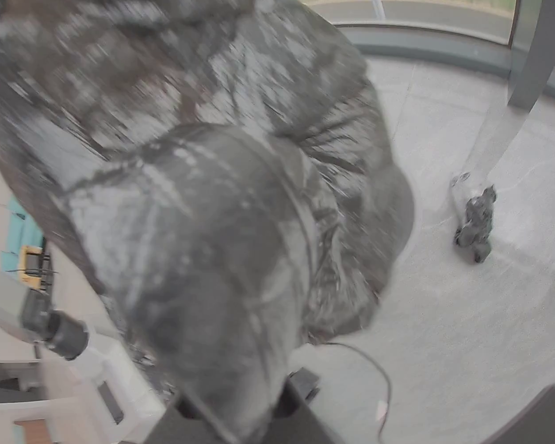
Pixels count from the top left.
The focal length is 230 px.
Give me the range from the camera to the point at (330, 365). A rough figure will do.
Answer:
0.53 m
From this vantage point, how far off is the point at (359, 38)? A rough figure will do.
Answer:
0.57 m
How far off is the point at (340, 385) from whoever took this picture? A rough figure will do.
Answer:
0.51 m
